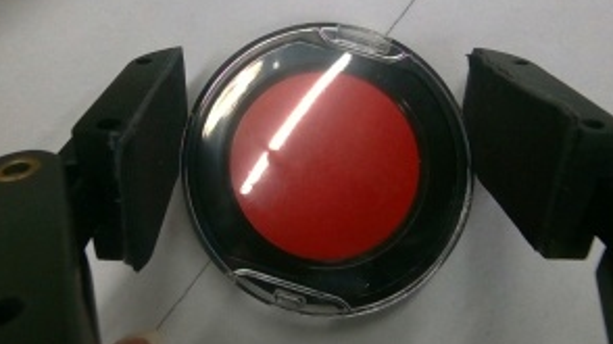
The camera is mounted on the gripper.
The small round container at pixel (x=328, y=178) less wide than 8 centimeters? (yes/no) Answer: Yes.
Do you know how wide the round red-centred disc at pixel (x=324, y=151) is? Round it. Answer in a sentence. Answer: The breadth of the round red-centred disc at pixel (x=324, y=151) is about 4 centimeters.
